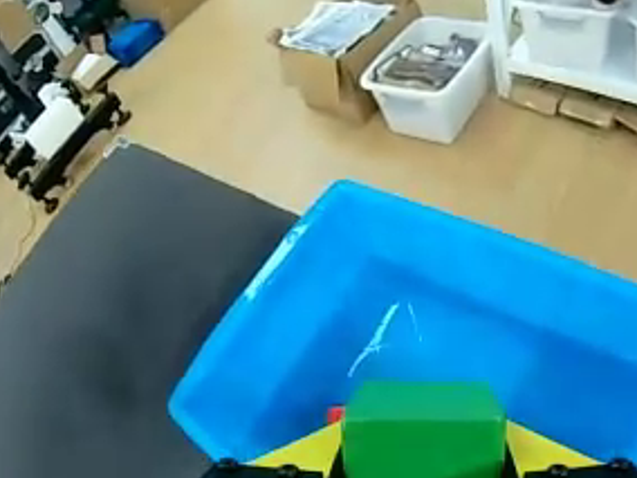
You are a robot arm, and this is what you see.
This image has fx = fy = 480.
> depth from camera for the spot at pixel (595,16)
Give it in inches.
37.3 in.
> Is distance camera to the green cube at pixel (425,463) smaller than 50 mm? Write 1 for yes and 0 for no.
0
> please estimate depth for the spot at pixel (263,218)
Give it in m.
0.394 m.
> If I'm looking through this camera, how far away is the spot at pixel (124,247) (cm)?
44.5 cm.
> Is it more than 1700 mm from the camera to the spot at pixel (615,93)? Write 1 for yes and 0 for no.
0
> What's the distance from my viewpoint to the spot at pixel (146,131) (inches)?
81.1 in.
